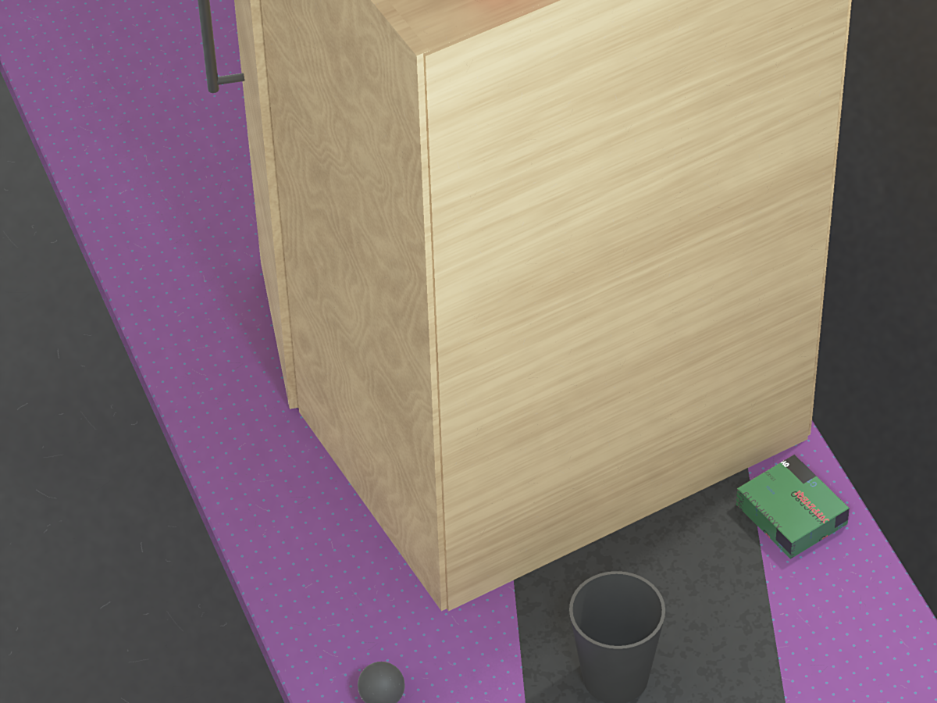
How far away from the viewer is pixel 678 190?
2.75 m

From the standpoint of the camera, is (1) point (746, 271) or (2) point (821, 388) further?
(2) point (821, 388)

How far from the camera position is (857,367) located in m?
3.79

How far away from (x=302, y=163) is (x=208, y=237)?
0.51m

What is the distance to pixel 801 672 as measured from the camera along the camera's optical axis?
294.9 cm

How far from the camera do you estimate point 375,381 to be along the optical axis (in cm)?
289.7

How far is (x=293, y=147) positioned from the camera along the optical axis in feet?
9.30

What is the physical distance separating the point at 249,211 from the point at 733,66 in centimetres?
81.1

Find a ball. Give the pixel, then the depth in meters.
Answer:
[381,683], 2.903 meters

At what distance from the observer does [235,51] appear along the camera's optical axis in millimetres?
3500

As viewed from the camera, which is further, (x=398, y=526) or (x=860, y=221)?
(x=860, y=221)

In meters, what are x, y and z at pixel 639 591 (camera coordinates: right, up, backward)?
(0.153, -0.216, -2.904)

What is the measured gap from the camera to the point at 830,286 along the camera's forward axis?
12.459 feet

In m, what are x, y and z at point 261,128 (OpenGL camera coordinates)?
(-0.186, 0.200, -2.893)

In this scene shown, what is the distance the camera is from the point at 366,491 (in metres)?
3.07

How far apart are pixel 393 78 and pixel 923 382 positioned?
124.3cm

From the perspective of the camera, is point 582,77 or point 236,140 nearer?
point 582,77

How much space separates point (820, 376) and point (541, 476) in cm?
106.1

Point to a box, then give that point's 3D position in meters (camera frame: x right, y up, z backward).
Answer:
(792, 506), at (0.305, -0.146, -3.042)
